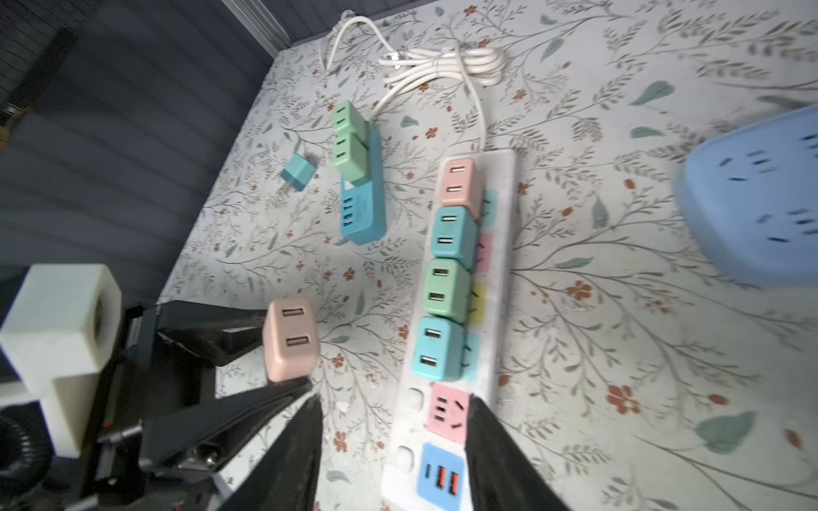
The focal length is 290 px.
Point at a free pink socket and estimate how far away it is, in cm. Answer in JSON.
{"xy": [461, 192], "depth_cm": 23.2}
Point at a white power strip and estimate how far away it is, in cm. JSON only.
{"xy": [495, 164], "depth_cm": 27.8}
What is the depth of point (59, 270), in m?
0.114
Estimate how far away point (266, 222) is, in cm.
48.9
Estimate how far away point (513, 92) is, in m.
0.332
